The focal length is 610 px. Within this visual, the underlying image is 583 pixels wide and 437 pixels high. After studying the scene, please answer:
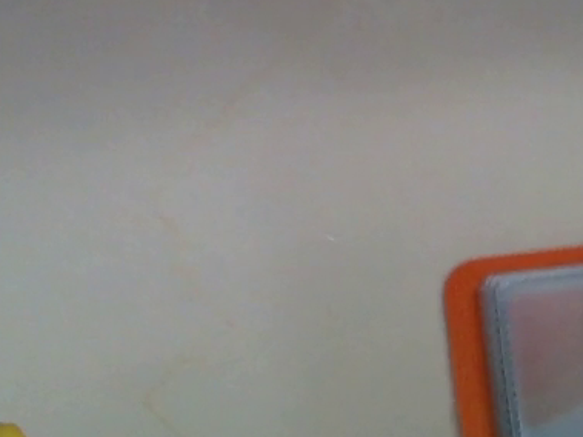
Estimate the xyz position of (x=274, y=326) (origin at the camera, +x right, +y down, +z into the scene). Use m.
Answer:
(-0.004, 0.024, 0.135)

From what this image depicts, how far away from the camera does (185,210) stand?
0.455 ft

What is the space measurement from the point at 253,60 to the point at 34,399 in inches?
3.56

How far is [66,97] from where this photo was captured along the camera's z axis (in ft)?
0.467

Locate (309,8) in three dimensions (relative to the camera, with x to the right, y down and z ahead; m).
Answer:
(0.004, -0.049, 0.143)

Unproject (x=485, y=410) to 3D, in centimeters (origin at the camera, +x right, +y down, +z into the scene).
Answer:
(4.3, 4.2, 13.0)

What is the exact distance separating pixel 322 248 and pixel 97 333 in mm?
53

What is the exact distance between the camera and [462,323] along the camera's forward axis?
133mm

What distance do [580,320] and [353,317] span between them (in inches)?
2.02

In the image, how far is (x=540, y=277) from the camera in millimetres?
134

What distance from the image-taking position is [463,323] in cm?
13.3

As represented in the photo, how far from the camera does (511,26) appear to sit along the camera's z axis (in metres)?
0.141

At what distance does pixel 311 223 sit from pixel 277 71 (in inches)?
1.43

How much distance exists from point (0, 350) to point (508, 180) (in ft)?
0.395

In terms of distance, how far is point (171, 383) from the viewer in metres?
0.135

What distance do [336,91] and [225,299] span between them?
5.4cm

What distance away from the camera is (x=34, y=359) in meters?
0.136

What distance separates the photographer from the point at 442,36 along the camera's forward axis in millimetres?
141
